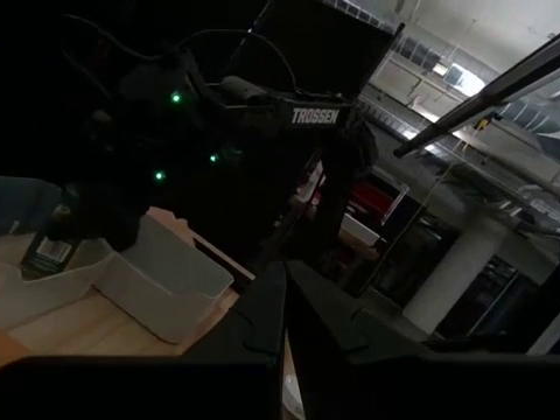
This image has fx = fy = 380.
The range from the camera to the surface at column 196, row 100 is 0.3 m.
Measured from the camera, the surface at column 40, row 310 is 0.4 m away.
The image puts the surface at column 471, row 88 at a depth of 3.7 m.
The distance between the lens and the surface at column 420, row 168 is 4.6 m.
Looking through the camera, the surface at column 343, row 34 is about 1.5 m away.
